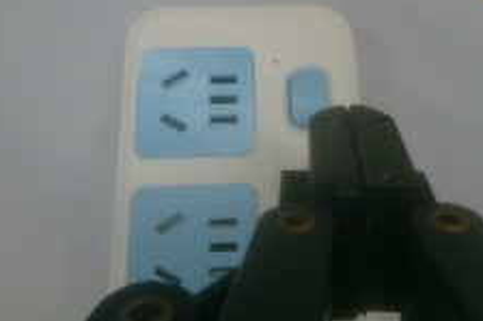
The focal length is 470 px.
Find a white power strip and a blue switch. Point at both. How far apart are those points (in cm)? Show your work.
White power strip: at (173, 169), depth ≈ 13.3 cm
Blue switch: at (309, 93), depth ≈ 14.3 cm
Offset in the image plane ≈ 4.4 cm
Depth offset = 14.3 − 13.3 = 1.0 cm
Distance = √(offset in the image plane² + depth offset²) = √(4.4² + 1.0²) = 4.5 cm
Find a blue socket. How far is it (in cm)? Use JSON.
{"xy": [195, 102], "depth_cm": 13.9}
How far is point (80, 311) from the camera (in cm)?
14.7
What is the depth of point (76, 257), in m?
0.152
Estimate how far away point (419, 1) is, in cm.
19.1
